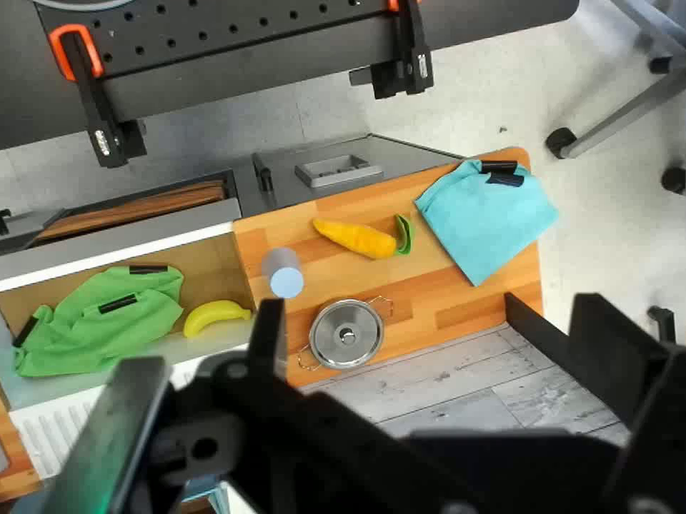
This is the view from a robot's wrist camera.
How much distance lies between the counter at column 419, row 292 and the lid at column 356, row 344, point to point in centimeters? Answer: The distance is about 11.1 cm.
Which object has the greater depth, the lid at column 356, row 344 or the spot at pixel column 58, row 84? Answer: The lid at column 356, row 344 sits farther back.
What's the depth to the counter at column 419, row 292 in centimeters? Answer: 71.3 cm from the camera.
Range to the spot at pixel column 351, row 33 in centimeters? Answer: The depth is 46.9 cm.
